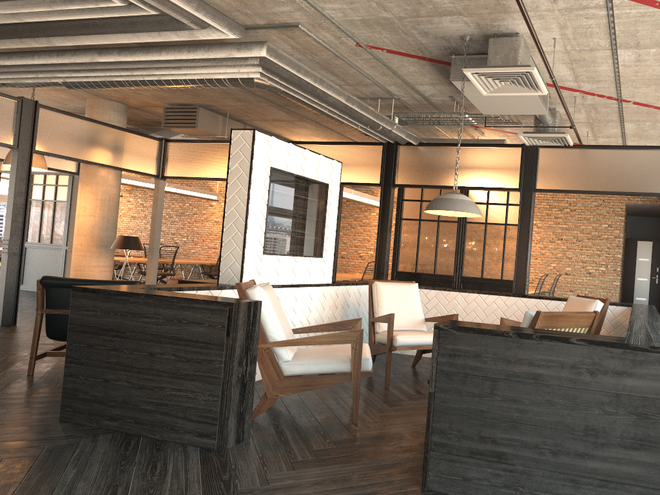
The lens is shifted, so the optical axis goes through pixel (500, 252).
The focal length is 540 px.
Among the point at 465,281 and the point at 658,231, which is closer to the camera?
the point at 465,281

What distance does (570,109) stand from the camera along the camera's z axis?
652 cm

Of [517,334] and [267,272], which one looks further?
[267,272]

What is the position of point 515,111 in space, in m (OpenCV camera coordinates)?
(0.16, -1.57, 5.93)

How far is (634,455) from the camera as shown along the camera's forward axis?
2.42 meters

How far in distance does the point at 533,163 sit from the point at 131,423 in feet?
16.6

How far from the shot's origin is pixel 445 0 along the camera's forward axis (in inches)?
159

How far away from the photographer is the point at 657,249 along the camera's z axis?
1348 centimetres

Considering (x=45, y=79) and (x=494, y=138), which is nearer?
(x=45, y=79)

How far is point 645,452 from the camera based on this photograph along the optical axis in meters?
2.41

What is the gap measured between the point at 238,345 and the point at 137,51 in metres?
3.20

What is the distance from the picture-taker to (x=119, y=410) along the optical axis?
124 inches

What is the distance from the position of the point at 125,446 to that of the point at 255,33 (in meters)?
3.66

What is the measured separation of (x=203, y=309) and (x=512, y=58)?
299 centimetres

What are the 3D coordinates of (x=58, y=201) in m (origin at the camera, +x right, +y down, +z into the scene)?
(-8.46, -0.99, 10.26)

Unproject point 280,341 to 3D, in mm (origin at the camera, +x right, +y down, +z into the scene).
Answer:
(-1461, 588, 3566)

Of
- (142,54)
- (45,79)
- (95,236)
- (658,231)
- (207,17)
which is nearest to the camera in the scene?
(207,17)

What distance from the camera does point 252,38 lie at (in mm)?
5032

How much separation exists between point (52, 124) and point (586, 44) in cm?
680

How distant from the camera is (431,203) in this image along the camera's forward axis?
4.48 meters

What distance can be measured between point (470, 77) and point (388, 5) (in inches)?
33.0

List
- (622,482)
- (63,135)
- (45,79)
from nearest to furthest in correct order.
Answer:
(622,482), (45,79), (63,135)

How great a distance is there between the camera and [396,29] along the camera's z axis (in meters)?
4.62
